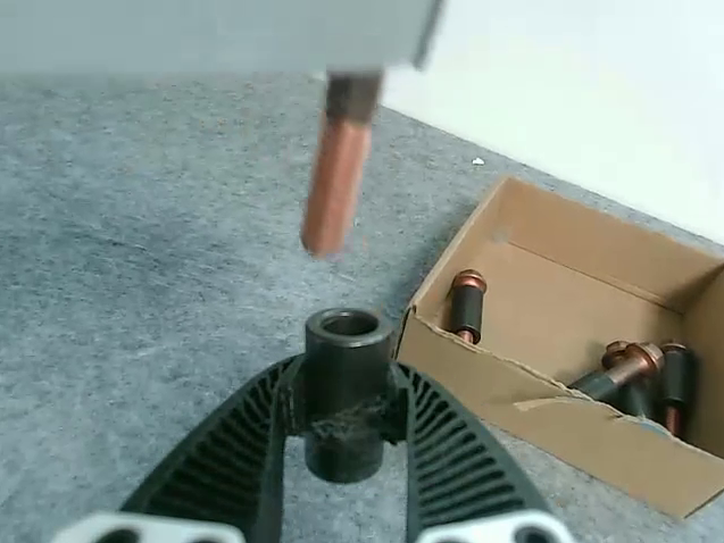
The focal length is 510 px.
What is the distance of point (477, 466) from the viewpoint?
0.086 metres

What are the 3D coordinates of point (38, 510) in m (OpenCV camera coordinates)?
(-0.127, 0.094, 0.203)

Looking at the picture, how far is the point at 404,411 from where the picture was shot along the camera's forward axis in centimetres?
10.4

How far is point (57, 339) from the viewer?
0.868ft

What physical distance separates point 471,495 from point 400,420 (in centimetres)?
2.7

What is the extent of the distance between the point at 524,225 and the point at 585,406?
0.553 ft

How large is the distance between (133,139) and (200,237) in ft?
0.455

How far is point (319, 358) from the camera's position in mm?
101

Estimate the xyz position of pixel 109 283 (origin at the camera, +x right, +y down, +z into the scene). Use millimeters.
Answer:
(-144, 7, 297)

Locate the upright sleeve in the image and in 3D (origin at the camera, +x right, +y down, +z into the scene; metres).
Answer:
(348, 339), at (-0.003, 0.013, 0.099)

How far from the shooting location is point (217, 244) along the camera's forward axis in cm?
33.4

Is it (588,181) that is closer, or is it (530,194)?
(530,194)

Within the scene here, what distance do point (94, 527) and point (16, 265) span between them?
0.930 feet

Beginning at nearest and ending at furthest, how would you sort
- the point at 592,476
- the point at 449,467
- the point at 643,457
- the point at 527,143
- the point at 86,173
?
the point at 449,467, the point at 643,457, the point at 592,476, the point at 86,173, the point at 527,143

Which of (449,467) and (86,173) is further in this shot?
(86,173)

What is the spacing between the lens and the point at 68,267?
0.303m

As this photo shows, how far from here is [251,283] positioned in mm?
312

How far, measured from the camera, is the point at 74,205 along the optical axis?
1.133ft

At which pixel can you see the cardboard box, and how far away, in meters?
(534, 426), 0.244 meters
